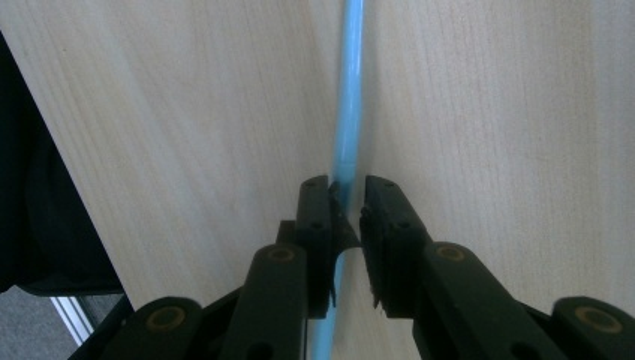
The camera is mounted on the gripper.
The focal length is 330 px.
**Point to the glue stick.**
no glue stick in this image

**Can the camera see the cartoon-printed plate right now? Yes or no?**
no

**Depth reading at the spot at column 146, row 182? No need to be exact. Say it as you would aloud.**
fourteen centimetres

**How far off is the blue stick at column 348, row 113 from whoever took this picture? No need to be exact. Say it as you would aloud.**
twelve centimetres

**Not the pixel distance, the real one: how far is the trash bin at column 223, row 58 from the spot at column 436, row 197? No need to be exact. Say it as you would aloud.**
not in this picture

